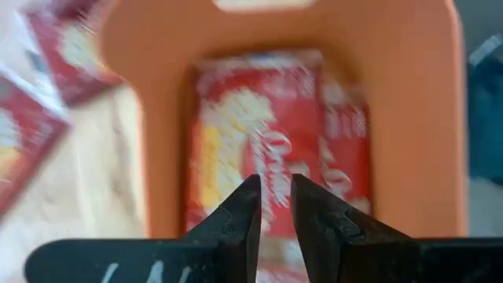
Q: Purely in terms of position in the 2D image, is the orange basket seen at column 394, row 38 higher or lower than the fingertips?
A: Higher
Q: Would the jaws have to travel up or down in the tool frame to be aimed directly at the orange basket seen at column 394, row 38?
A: Up
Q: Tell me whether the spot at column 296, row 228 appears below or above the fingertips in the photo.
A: Below
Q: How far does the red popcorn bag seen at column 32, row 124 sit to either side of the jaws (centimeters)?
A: Left by 22.6 centimeters
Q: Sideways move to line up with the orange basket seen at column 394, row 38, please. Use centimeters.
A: Right by 6.7 centimeters
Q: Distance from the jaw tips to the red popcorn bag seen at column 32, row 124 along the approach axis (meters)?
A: About 0.140 meters
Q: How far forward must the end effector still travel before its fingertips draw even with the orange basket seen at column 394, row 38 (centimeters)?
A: About 5.4 centimeters
